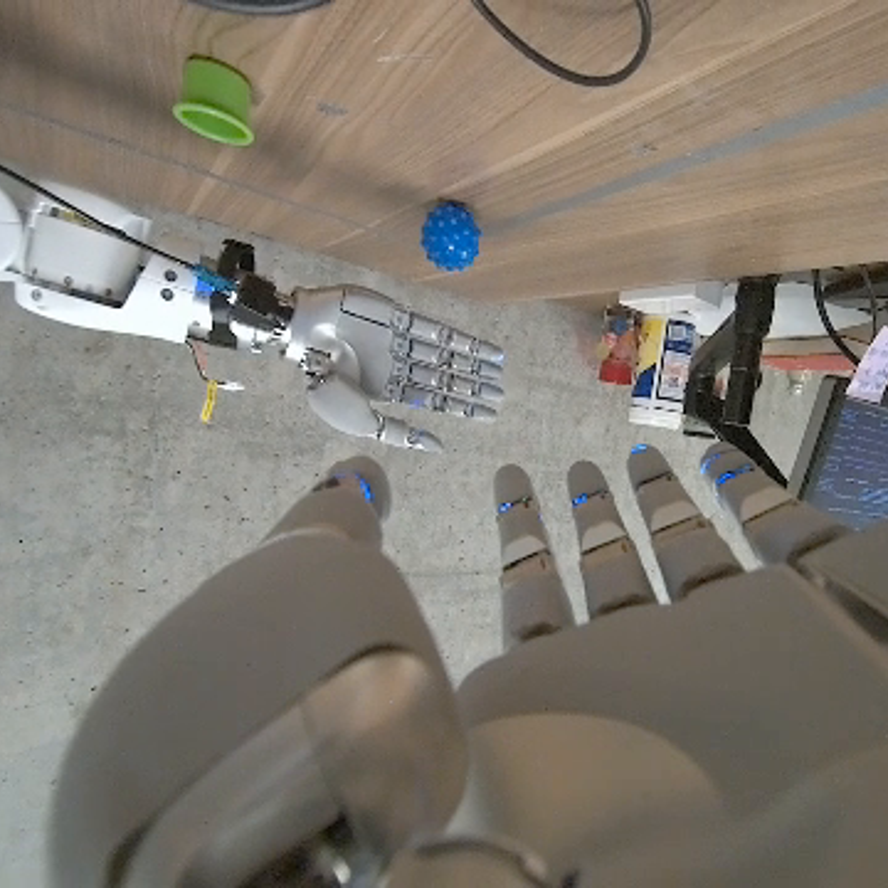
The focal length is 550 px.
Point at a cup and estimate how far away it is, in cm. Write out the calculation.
Pixel: (218, 99)
Endpoints: (209, 138), (228, 64)
Apparent span = √((228 - 209)² + (138 - 64)²) = 76 px
True span ≈ 5.1 cm
Distance = focal length · true span / apparent span = 550 · 5.1 / 76 = 36.9 cm
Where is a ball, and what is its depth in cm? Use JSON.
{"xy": [452, 235], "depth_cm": 54.0}
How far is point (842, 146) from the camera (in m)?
0.348
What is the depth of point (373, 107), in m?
0.395
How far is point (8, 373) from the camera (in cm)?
69.6
